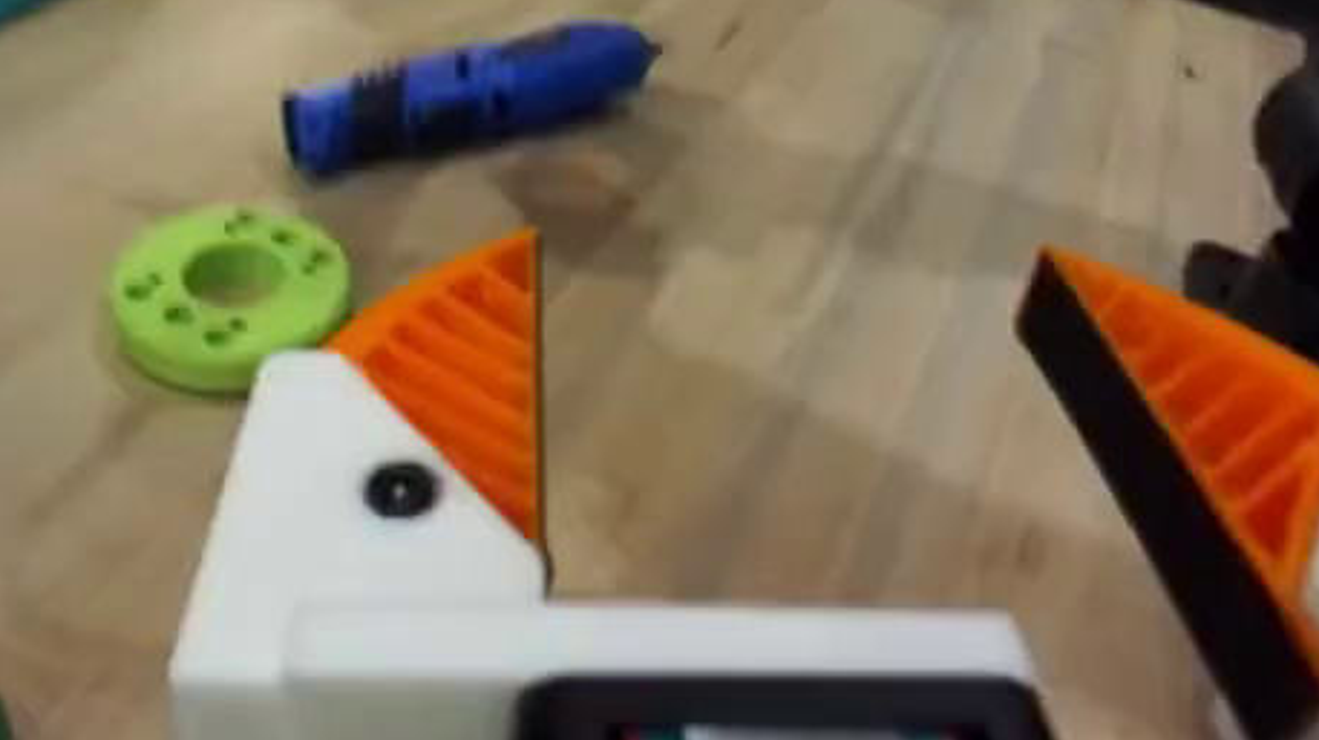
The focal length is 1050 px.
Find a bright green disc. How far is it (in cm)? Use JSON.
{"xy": [231, 280], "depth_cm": 41.5}
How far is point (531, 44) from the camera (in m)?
0.525
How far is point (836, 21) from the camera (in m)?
0.705
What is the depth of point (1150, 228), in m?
0.548
